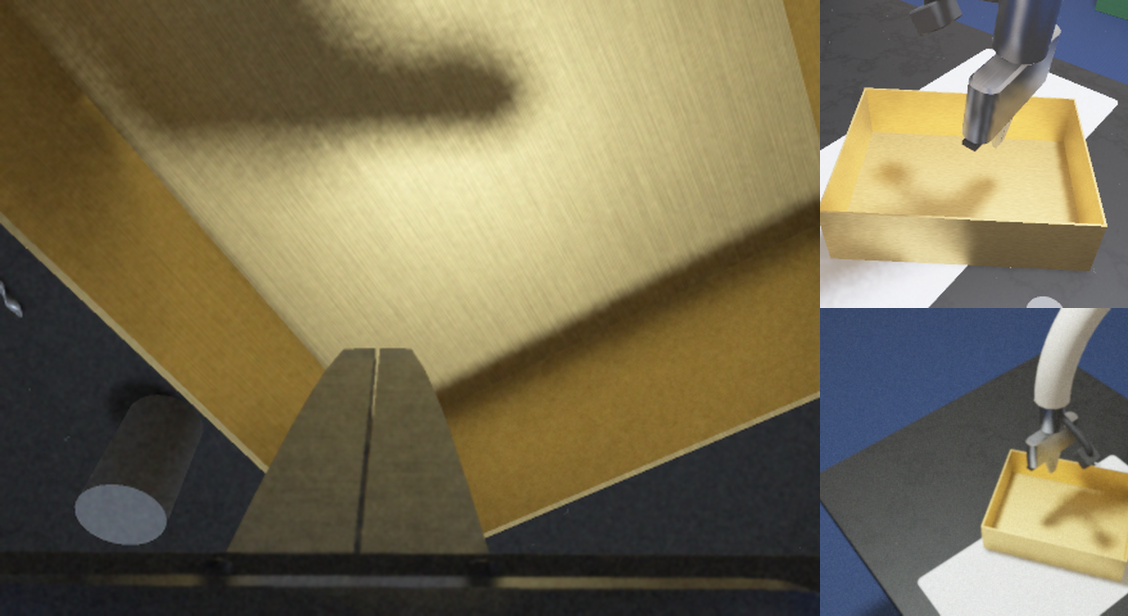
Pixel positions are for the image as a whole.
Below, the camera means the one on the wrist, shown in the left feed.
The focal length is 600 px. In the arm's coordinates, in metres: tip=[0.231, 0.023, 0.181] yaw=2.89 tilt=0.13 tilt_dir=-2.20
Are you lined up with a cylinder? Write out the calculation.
Cylinder: pixel (142, 472)
Spot straight below the gripper: (383, 180)
Offset right in the picture ≈ -0.099 m
Offset up in the picture ≈ -0.101 m
Picture right, in the arm's axes = (cos(yaw), sin(yaw)) = (cos(2.89), sin(2.89)) = (-0.969, 0.249)
Picture up, in the arm's axes = (-sin(yaw), cos(yaw)) = (-0.249, -0.969)
Move = offset right × picture right + offset up × picture up = -0.099 × (-0.969, 0.249) + (-0.101) × (-0.249, -0.969) = (0.121, 0.073) m
New position = tip + move = (0.231, 0.023) + (0.121, 0.073) = (0.352, 0.096) m
Distance to move = √(0.121² + 0.073²) = 0.141 m
Lined up (within 0.02 m)? 0.141 ≥ 0.02, so no
